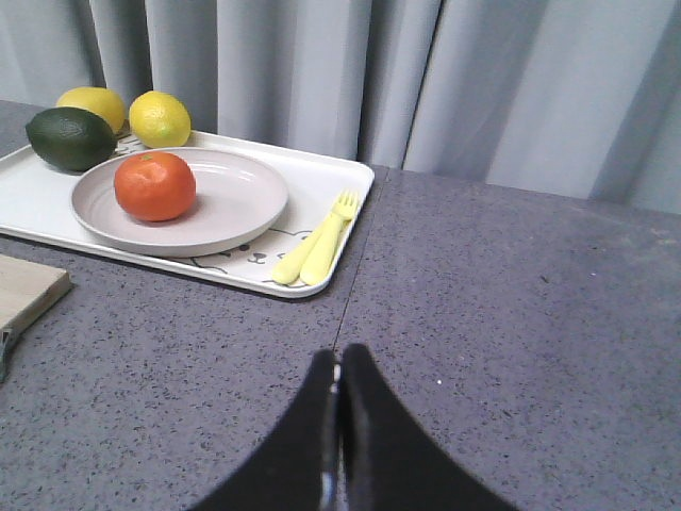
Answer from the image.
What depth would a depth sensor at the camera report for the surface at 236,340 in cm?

about 38.1 centimetres

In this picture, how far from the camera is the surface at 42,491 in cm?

about 27.6 centimetres

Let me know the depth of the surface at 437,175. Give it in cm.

about 65.1 centimetres

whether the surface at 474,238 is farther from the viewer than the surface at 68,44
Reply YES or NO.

NO

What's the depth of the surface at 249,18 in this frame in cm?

about 61.3 centimetres

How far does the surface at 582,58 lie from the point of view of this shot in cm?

about 57.5 centimetres

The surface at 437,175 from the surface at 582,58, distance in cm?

about 19.9 centimetres

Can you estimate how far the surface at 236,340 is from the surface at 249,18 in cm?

about 40.5 centimetres

